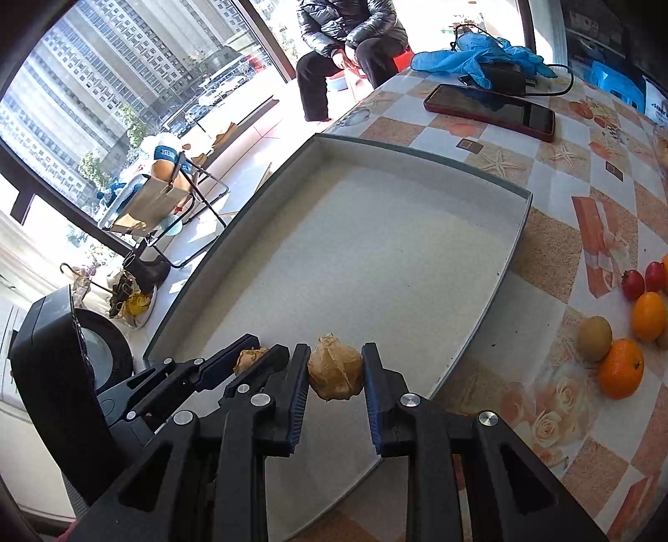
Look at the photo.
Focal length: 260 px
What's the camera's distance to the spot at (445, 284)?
16 centimeters, roughly.
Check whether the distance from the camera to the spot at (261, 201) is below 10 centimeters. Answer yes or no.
No
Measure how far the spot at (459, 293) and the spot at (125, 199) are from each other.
Best guess: 118 centimeters.
